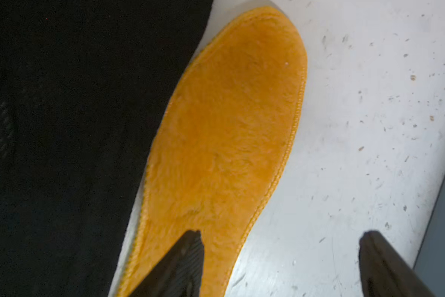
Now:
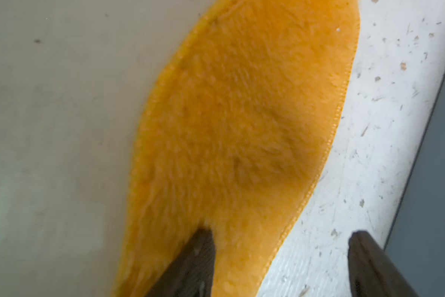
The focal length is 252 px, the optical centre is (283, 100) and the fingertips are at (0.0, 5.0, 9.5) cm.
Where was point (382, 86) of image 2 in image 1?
[417, 130]
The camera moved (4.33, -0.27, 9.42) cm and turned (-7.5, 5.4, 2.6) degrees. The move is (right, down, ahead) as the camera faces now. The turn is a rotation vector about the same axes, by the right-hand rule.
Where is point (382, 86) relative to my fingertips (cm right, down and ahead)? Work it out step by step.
Same point in image 1: (417, 130)
Lens distortion: small
With the camera's turn undone = (417, 130) rotated by (7.5, -5.4, -2.6) degrees = (388, 91)
Disparity in x = 388 - 382 = 6 px, too small to triangulate
Estimated depth: about 14.3 cm
Right of the camera = (x - centre x) * depth / focal length = (382 - 283) * 14.3 / 252 = 5.6 cm
Down from the camera = (y - centre y) * depth / focal length = (86 - 100) * 14.3 / 252 = -0.8 cm
Offset = (right, down, depth) - fingertips = (5.6, -0.8, 14.3) - (0.0, 5.0, 9.5) = (5.6, -5.8, 4.8) cm
If I closed now, would that point be between the fingertips? no
